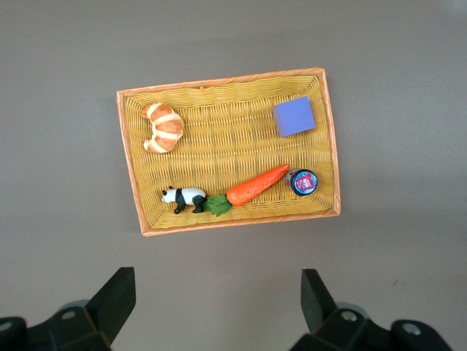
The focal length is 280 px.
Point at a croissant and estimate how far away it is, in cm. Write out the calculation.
Pixel: (168, 123)
Endpoints: (160, 103), (165, 152)
Apparent size = sqrt((165 - 160)^2 + (152 - 103)^2) = 49 px
Real size ≈ 9.5 cm
Depth = focal length * real size / apparent size = 280 * 9.5 / 49 = 54.3 cm
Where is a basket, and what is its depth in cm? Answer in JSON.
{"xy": [230, 142], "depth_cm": 59.3}
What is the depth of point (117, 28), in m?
0.57
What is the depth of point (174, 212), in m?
0.59
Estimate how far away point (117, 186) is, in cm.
60.6
